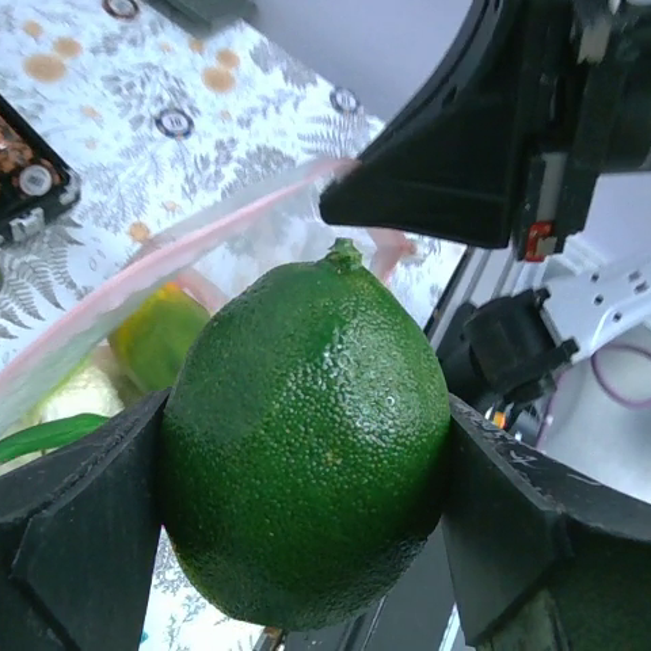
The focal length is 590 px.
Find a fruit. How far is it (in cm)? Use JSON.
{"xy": [303, 393], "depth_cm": 10.6}
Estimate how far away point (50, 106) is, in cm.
56.7
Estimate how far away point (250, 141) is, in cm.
63.8
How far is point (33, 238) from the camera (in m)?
0.50
